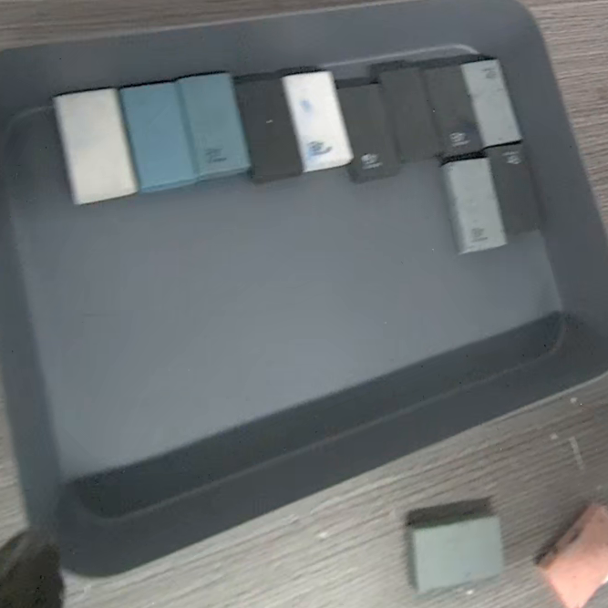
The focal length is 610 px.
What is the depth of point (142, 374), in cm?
26.0
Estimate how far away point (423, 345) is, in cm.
30.3
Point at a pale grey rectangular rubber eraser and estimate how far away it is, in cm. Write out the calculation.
Location: (90, 117)
Edges: (84, 91), (106, 199)
Span in pixels = sqrt((106 - 84)^2 + (199 - 91)^2) = 110 px
Real span ≈ 4.6 cm
Distance from the camera = focal length * real span / span in pixels = 610 * 4.6 / 110 = 25.5 cm
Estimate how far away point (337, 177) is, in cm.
30.6
